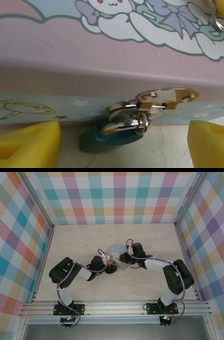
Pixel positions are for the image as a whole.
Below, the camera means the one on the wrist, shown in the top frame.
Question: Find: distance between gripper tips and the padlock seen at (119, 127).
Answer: 5mm

